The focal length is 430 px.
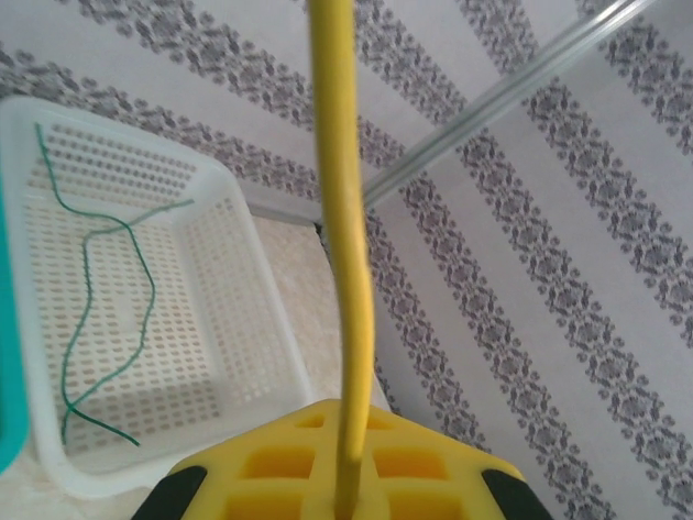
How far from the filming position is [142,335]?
17.58 inches

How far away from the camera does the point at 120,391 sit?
0.409 meters

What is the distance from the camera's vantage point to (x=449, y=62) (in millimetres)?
660

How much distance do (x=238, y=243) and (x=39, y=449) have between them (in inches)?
12.34

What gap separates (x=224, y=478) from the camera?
0.061m

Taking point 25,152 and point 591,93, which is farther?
point 591,93

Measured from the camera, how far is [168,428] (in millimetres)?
427

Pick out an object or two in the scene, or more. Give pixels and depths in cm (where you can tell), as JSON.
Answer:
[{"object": "yellow cable", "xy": [339, 162]}, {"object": "green cable", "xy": [153, 294]}, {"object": "white basket", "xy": [265, 316], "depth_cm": 49.9}]

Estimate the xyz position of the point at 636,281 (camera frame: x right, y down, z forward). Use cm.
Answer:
(42.8, 3.3, 63.8)

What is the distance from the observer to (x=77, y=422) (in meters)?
0.367

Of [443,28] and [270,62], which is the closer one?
[270,62]

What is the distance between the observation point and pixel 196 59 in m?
0.490

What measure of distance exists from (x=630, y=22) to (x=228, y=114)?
24.72 inches

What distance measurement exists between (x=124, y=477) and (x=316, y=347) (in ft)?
1.374

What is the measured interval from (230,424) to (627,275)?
1.955 feet

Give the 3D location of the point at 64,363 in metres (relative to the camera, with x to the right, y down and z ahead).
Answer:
(-0.253, 0.093, 0.379)

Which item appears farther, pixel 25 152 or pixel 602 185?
pixel 602 185

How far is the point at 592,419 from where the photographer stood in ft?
2.145
